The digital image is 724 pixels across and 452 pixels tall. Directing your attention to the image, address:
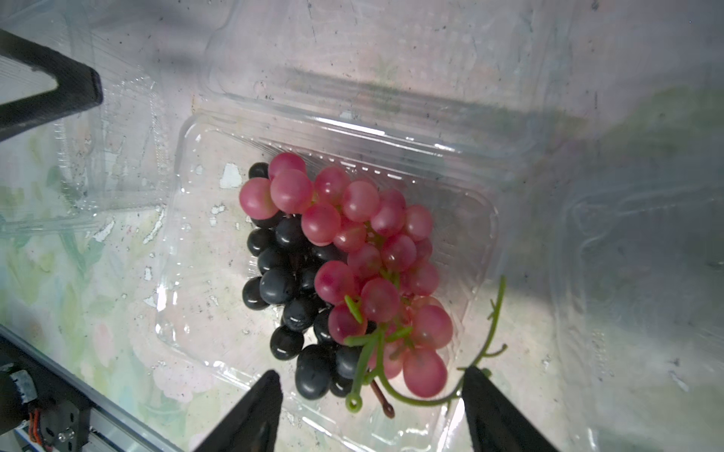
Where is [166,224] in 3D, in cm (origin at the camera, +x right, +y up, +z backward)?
(-17.0, 0.6, -22.0)

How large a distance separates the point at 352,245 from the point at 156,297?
21.8 centimetres

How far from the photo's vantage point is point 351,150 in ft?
0.554

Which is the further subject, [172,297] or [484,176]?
[172,297]

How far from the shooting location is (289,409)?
0.200m

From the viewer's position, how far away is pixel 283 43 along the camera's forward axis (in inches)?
6.94

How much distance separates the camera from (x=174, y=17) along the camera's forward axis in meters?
0.200

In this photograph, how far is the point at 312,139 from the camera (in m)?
0.176

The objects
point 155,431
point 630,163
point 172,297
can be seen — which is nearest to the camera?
point 630,163

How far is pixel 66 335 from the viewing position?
275 millimetres

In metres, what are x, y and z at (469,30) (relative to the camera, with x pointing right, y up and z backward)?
(0.060, 0.107, -0.144)

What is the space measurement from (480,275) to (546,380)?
0.220 ft

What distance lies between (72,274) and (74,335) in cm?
6.2

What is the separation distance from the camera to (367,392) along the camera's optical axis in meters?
0.180

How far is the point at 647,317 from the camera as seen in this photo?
132 mm

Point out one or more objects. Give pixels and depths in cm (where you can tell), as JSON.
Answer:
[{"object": "red grapes", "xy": [352, 250], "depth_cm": 12.5}, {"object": "clear box", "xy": [195, 254]}, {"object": "green stem", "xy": [496, 309], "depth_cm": 15.1}, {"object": "dark grapes", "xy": [286, 282]}]

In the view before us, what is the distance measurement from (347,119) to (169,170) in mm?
161

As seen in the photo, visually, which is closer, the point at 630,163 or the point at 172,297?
the point at 630,163
